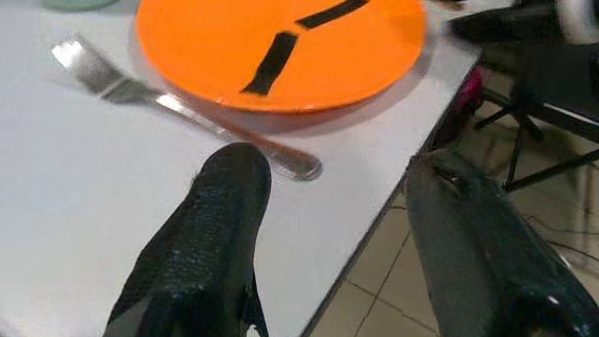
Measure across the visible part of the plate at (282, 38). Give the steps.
True size ≈ 20.7 cm
Edge pixels: (138, 30), (422, 46)
Size in the image = √((422 - 138)² + (46 - 30)²) = 284 px
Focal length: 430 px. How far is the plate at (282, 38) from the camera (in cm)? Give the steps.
Depth = focal length × true size / size in the image = 430 × 20.7 / 284 = 31.3 cm
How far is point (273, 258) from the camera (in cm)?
19.9
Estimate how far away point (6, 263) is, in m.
0.188
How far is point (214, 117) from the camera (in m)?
0.264
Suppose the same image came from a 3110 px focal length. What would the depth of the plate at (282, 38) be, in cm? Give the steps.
Depth = focal length × true size / size in the image = 3110 × 20.7 / 284 = 226.7 cm
